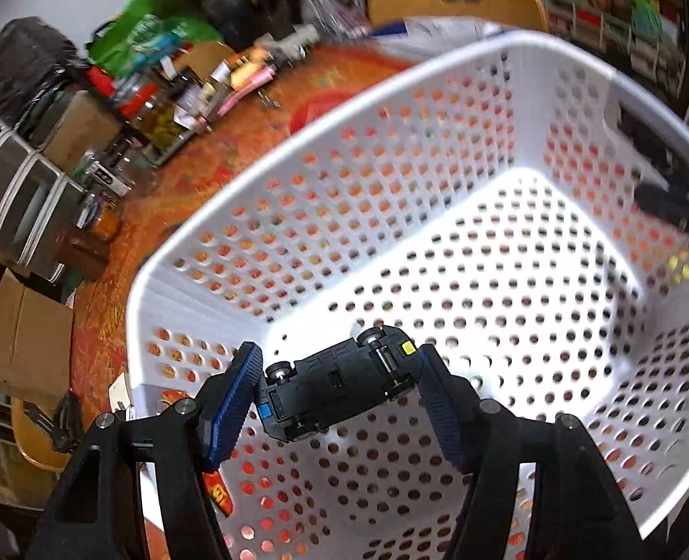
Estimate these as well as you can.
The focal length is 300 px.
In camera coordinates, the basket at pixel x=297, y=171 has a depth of 15 cm.
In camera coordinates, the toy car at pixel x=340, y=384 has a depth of 11 cm.
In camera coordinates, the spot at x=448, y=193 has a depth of 21 cm.
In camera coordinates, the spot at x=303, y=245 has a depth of 19 cm.
